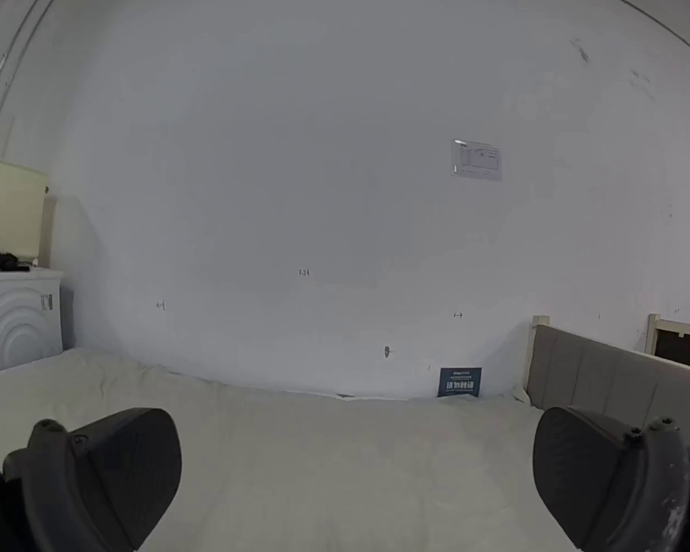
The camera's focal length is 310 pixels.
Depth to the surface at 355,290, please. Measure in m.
It's 1.17 meters away.
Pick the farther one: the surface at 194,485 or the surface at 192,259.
The farther one is the surface at 192,259.
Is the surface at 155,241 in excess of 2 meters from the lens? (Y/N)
N
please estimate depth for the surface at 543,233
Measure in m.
It's 1.14 meters away.
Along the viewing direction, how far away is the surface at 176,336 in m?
Its depth is about 1.20 meters.
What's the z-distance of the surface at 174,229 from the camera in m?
1.20 meters from the camera.
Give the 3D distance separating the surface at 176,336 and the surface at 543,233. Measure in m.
1.62 meters or so.
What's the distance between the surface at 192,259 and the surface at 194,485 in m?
Around 0.91 meters.
